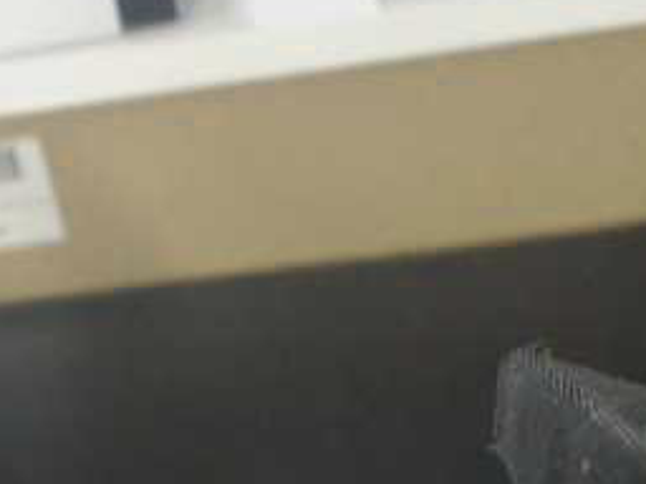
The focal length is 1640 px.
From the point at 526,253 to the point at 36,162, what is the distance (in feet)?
0.451

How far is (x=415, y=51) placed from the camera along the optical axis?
15.09 inches

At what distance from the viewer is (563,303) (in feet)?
1.468

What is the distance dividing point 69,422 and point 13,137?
0.254 ft

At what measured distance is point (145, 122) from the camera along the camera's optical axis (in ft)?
1.353

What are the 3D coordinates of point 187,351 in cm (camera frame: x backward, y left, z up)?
(-44.4, 3.7, -3.0)

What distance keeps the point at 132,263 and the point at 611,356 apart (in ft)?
0.432

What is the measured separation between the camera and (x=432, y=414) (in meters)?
0.426

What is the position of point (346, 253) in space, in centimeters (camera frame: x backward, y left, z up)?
(-46.1, -0.7, -0.3)

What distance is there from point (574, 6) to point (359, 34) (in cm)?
4.8

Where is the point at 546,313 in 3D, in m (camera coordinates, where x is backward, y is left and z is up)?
(-0.445, -0.060, -0.019)

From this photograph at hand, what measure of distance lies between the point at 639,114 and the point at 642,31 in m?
0.029

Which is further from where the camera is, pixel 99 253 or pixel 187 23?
pixel 99 253

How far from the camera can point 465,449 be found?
41.8 centimetres

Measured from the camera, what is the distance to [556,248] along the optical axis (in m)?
0.461

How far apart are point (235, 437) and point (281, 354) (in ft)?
0.097

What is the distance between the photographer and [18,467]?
16.61 inches

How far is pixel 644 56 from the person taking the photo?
0.415 metres

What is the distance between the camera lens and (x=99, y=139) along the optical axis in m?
0.416
